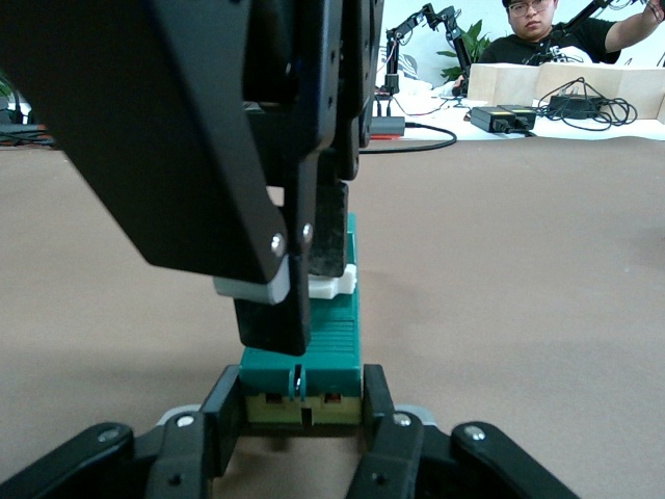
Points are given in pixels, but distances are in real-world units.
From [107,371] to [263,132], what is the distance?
14.2cm

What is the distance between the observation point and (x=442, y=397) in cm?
16.3

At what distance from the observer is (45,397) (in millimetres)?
168

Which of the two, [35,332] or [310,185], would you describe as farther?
[35,332]

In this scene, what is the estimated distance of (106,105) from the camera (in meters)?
0.064

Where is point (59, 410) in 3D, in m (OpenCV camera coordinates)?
(-0.111, 0.063, 0.161)

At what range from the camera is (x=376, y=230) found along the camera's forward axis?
0.315 metres

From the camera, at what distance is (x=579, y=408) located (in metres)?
0.156

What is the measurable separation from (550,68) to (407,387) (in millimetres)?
986

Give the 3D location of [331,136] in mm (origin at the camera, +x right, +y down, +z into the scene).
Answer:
(-1, -31, 108)

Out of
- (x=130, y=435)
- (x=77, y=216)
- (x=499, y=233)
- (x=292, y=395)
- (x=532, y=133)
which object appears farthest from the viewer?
(x=532, y=133)

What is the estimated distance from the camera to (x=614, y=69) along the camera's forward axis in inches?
29.72

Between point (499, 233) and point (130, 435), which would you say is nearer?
point (130, 435)

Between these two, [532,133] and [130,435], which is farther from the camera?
[532,133]

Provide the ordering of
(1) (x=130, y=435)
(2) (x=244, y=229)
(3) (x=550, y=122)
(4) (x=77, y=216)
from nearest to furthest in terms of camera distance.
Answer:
(2) (x=244, y=229) → (1) (x=130, y=435) → (4) (x=77, y=216) → (3) (x=550, y=122)

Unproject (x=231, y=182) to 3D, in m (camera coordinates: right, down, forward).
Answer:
(-0.019, -0.013, 0.074)

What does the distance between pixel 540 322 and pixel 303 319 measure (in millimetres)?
142

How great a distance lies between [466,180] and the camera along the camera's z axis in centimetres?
42.8

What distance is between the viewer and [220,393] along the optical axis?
136mm

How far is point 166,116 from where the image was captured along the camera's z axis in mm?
64

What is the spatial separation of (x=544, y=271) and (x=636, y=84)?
736 millimetres

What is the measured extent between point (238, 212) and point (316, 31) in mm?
47
